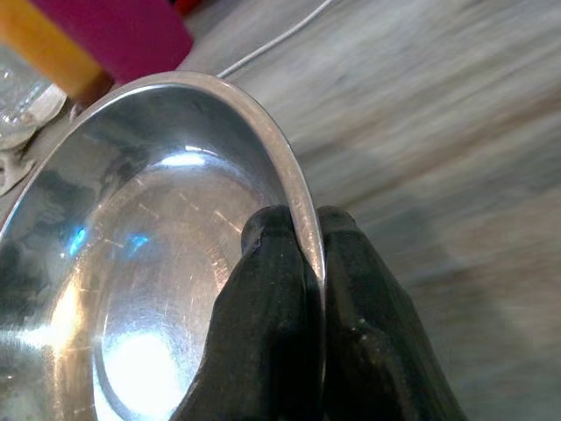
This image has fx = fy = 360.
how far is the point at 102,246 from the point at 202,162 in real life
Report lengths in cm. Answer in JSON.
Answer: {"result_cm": 6.7}
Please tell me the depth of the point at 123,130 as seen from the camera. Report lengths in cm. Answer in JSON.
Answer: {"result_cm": 15.1}
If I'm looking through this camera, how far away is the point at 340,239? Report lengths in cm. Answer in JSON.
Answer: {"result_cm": 7.6}
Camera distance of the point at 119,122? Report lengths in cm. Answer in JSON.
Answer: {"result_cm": 14.7}
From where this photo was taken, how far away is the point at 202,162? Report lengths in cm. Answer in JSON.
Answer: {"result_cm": 15.1}
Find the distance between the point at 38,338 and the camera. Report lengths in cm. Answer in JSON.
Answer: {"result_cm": 15.9}
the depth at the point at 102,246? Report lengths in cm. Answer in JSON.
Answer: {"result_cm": 16.9}
